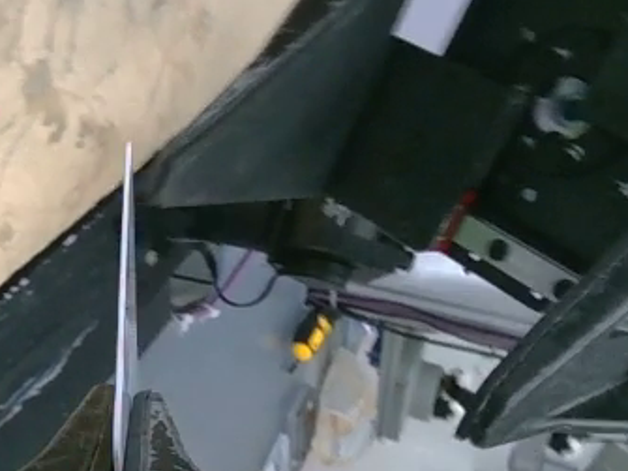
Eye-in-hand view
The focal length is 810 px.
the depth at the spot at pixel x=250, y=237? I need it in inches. 21.5 inches
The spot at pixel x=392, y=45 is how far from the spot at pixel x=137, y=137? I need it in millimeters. 291 millimeters
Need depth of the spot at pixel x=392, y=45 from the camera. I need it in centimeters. 23.2 centimeters
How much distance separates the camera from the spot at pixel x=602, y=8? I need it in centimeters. 21.9 centimeters
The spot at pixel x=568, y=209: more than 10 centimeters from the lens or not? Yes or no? yes
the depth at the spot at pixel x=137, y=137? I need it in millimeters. 492 millimeters
